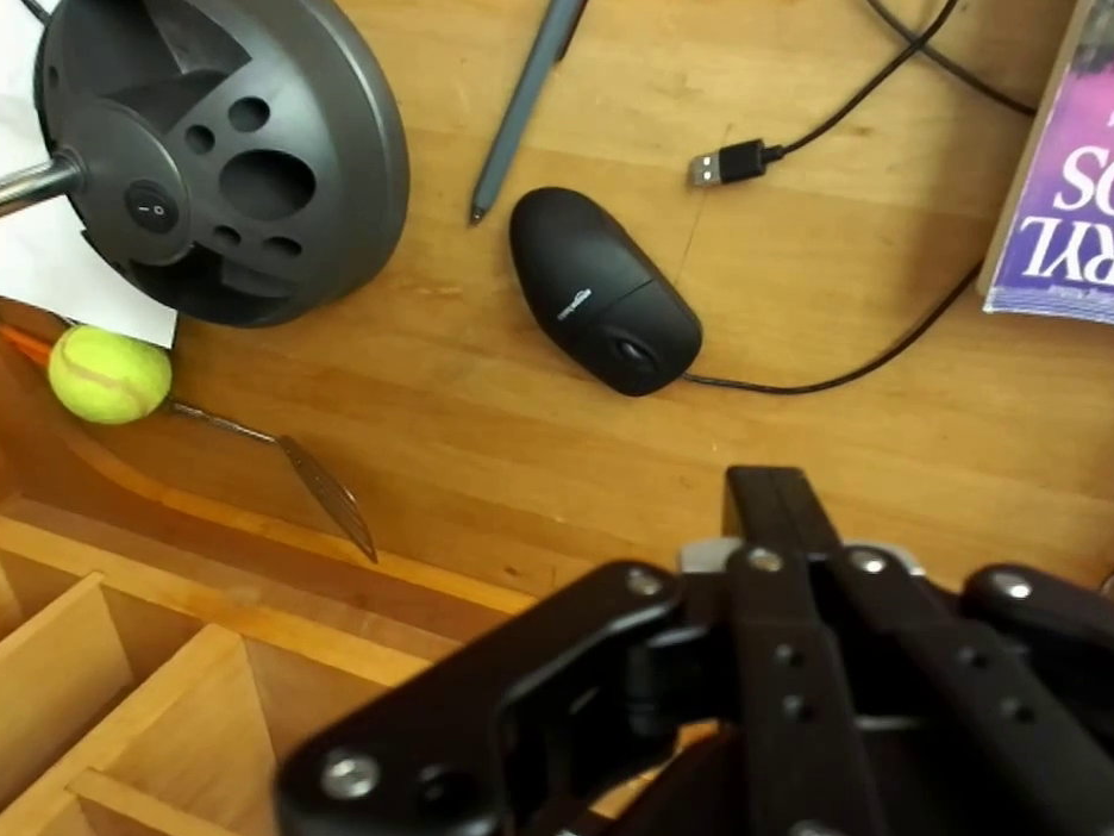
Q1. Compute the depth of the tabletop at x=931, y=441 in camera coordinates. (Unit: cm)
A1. About 39.2 cm.

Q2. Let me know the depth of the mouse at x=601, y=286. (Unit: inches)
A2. About 15.0 in.

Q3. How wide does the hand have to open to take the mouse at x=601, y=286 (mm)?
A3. About 57 mm.

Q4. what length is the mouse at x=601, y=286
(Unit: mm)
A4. About 106 mm.

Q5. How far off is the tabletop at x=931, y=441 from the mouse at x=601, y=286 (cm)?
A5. About 16.3 cm.

